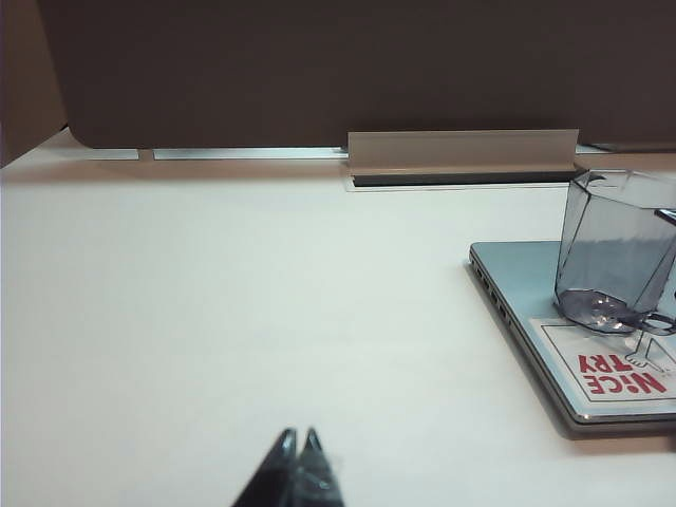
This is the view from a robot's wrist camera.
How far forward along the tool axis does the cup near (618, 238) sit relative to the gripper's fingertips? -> 241 mm
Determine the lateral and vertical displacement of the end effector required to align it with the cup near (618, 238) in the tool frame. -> 198 mm right, 75 mm down
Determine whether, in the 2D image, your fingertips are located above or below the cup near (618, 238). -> below
